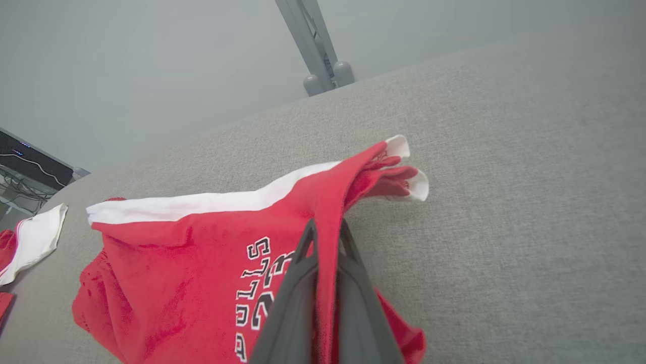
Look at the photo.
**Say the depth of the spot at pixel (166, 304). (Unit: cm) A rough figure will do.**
17

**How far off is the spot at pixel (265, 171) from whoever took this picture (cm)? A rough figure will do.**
26

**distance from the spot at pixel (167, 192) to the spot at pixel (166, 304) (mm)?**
175

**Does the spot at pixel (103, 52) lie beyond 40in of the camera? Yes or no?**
no

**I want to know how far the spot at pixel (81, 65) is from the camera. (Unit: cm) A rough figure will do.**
56

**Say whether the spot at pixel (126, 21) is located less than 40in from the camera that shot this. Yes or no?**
yes

